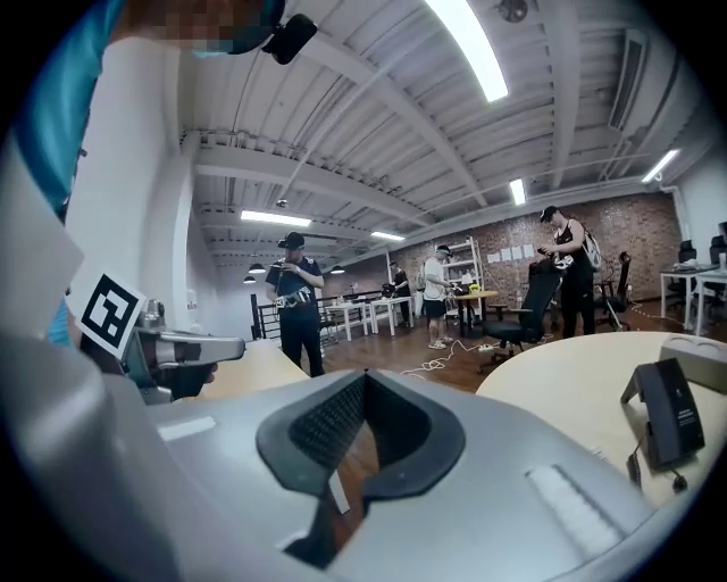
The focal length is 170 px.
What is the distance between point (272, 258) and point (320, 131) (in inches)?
175.42

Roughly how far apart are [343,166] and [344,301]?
2821mm

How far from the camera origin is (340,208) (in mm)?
3620

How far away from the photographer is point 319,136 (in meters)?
1.292

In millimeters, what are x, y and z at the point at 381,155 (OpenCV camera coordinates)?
(192, -1849, 2114)

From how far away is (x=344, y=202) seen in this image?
339.6 centimetres

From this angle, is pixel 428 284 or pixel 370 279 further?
pixel 370 279

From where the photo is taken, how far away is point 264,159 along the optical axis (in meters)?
1.661

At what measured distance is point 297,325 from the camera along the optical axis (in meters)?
1.440

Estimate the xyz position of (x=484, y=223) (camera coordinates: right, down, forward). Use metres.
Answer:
(2.909, -1.511, 3.654)

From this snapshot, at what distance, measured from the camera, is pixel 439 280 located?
2.397 m

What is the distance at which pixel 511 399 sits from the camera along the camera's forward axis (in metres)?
0.296

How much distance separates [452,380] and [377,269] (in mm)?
4419

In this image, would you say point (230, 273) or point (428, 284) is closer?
point (428, 284)

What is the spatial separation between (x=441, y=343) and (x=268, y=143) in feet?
11.852

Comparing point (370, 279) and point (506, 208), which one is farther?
point (370, 279)

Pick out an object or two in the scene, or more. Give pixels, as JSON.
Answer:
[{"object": "card holder", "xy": [670, 412]}]

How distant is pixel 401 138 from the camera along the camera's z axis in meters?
1.794
